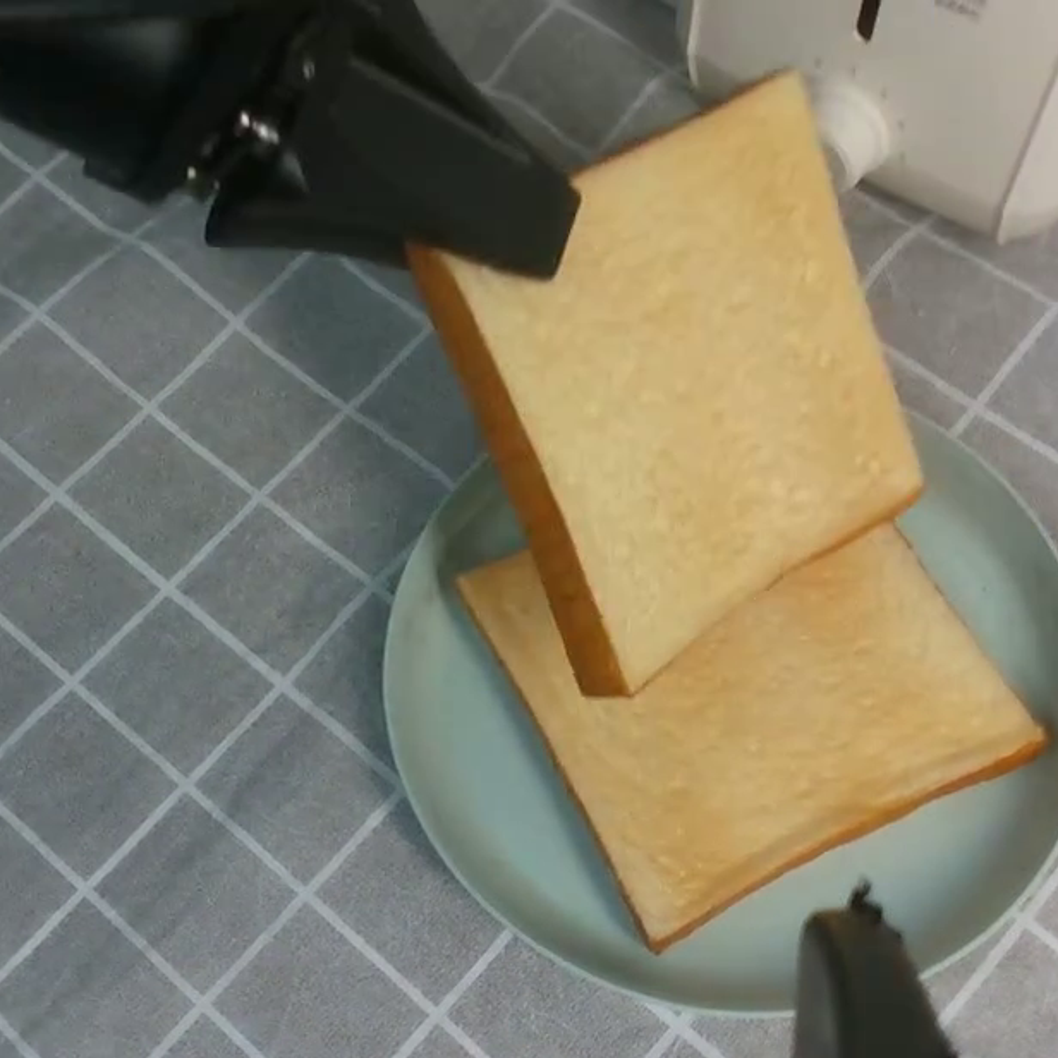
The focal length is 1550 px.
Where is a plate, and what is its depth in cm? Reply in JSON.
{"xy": [952, 864], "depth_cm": 40.4}
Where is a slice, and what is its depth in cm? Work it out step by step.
Position in the image: (837, 710)
Endpoints: (558, 765), (926, 575)
Span in pixels = √((926 − 558)² + (765 − 575)²) = 414 px
True span ≈ 10.9 cm
Depth = focal length × true span / span in pixels = 1550 × 10.9 / 414 = 40.8 cm
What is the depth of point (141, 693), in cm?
45.0
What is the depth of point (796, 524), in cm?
39.0
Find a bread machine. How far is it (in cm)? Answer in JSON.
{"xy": [983, 97], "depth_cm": 41.2}
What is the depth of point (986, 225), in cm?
45.0
